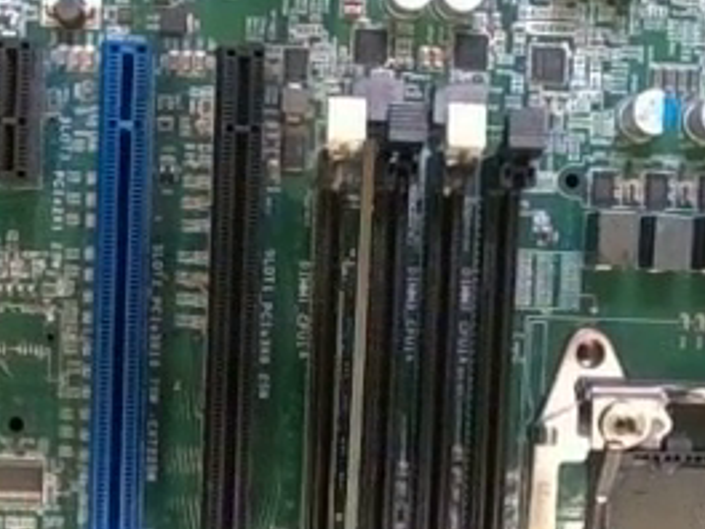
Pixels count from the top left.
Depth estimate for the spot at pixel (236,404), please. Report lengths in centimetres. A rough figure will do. 19 centimetres
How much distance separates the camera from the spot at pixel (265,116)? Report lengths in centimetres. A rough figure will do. 19 centimetres
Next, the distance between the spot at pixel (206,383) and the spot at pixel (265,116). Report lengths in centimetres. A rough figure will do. 5 centimetres
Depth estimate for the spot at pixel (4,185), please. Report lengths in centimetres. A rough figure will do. 19 centimetres
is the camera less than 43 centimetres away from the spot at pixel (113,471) Yes
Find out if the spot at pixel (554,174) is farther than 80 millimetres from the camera Yes
